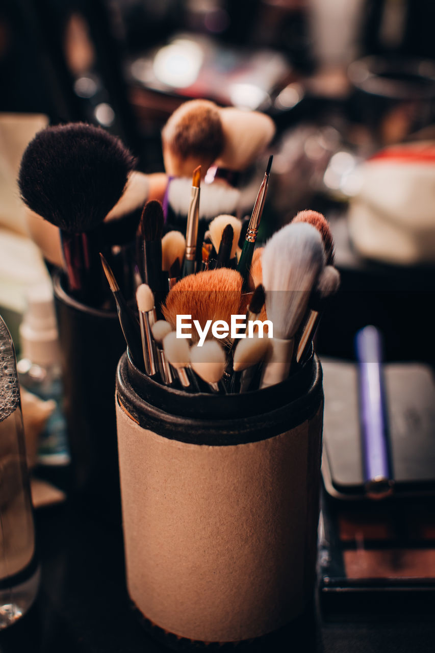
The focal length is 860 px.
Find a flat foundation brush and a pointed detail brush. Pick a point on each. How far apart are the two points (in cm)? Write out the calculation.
Flat foundation brush: pixel (288, 291), depth ≈ 33.2 cm
Pointed detail brush: pixel (254, 228), depth ≈ 36.0 cm
Difference in the image plane ≈ 3.0 cm
Depth difference = 36.0 - 33.2 = 2.8 cm
Distance = √(difference in the image plane² + depth difference²) = √(3.0² + 2.8²) = 4.1 cm
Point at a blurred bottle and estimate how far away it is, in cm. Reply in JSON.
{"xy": [44, 371], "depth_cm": 52.0}
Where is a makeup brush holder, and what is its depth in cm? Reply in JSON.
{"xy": [220, 505], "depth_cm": 34.7}
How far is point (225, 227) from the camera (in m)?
0.359
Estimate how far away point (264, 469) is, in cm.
34.5
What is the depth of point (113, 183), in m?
0.384
